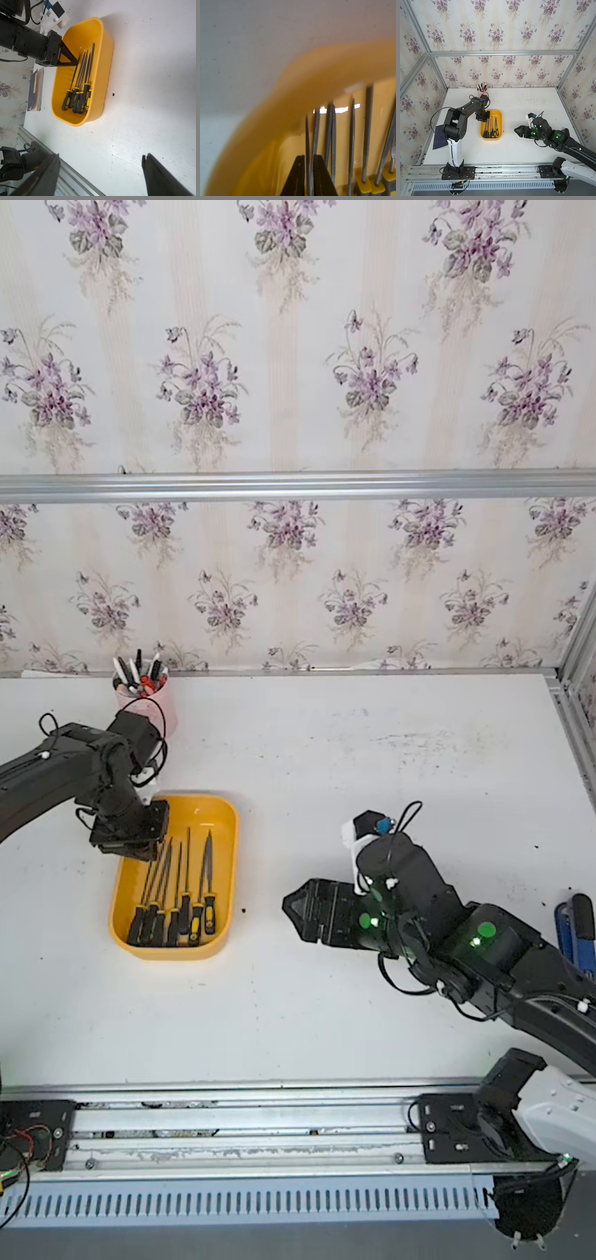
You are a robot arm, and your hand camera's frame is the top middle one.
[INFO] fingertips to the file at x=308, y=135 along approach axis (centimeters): 1.9
